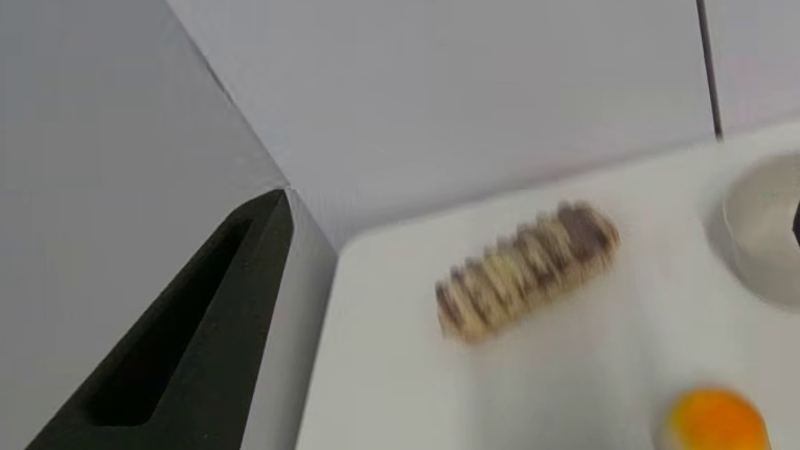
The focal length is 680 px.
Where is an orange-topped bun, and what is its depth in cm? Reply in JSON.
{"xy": [712, 433], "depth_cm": 37.5}
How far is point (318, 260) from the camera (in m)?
0.677
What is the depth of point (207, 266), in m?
0.098
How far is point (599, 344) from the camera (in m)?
0.493
